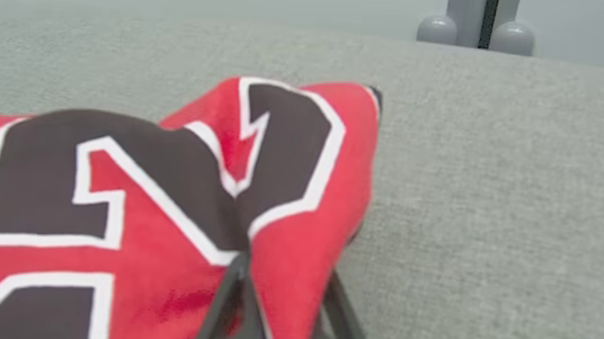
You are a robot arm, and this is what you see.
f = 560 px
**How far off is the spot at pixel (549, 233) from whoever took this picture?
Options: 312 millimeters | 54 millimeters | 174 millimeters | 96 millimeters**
174 millimeters

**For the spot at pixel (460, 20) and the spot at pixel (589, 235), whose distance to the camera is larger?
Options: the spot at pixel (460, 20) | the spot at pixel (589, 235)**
the spot at pixel (460, 20)

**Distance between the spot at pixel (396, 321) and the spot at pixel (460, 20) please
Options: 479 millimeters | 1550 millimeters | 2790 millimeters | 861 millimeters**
479 millimeters

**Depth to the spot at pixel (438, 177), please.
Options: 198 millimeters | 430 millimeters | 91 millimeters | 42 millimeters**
198 millimeters

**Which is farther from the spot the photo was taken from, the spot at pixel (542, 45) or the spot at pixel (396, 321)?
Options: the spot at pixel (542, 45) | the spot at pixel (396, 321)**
the spot at pixel (542, 45)

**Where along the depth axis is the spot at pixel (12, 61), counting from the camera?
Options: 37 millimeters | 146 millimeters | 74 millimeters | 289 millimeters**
289 millimeters

